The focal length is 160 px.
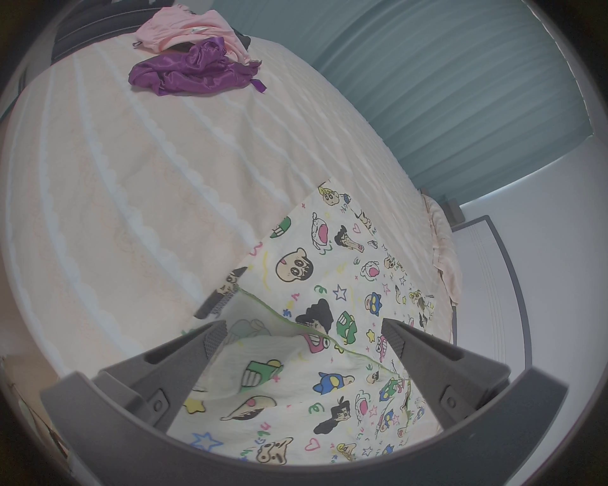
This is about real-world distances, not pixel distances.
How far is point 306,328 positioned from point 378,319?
16.6cm

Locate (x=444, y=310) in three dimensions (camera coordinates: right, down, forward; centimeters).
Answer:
(70.6, 34.0, 62.3)

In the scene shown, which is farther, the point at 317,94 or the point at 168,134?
the point at 317,94

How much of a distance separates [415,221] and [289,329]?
2.445ft

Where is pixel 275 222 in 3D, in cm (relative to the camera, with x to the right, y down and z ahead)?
(-3.4, -2.6, 20.2)

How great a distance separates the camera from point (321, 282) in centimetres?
21.2

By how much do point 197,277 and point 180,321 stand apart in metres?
0.042

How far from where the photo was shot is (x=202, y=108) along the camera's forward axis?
0.624 feet

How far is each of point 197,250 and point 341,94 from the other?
47.80 inches

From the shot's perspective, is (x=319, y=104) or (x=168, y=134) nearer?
(x=168, y=134)

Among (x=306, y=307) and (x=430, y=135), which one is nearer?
(x=306, y=307)

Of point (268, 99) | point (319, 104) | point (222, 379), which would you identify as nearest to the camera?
point (222, 379)

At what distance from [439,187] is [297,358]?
1830 millimetres

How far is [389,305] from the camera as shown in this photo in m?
0.294

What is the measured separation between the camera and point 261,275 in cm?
16.6

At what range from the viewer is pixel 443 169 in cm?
110.6

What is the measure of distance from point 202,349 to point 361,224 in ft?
1.043

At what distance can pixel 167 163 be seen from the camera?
0.142 metres

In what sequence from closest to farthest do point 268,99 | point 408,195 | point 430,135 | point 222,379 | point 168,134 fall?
point 222,379, point 168,134, point 268,99, point 408,195, point 430,135

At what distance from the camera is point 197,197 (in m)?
0.155

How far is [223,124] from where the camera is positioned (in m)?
0.205

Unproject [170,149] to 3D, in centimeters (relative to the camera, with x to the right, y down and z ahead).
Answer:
(-16.0, -11.3, 14.8)

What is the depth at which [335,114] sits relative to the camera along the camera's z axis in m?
0.521
